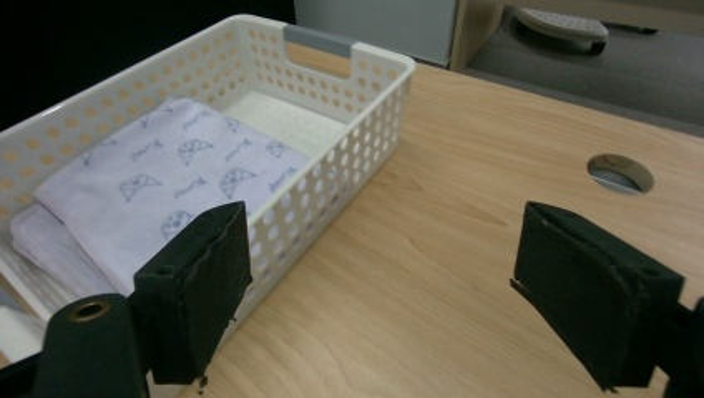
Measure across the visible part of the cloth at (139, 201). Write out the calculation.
Physical size ≈ 15.4 cm
Opposite edges: (78, 241), (252, 128)
Apparent size = √((252 − 78)² + (241 − 128)²) = 207 px
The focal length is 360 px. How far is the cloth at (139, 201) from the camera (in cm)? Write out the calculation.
Depth = focal length × physical size / apparent size = 360 × 15.4 / 207 = 26.8 cm
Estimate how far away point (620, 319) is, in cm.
6.3
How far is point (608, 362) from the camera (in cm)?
6.6
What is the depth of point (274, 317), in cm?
23.6
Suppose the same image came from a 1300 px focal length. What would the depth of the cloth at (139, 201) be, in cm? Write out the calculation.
Depth = focal length × physical size / apparent size = 1300 × 15.4 / 207 = 96.7 cm
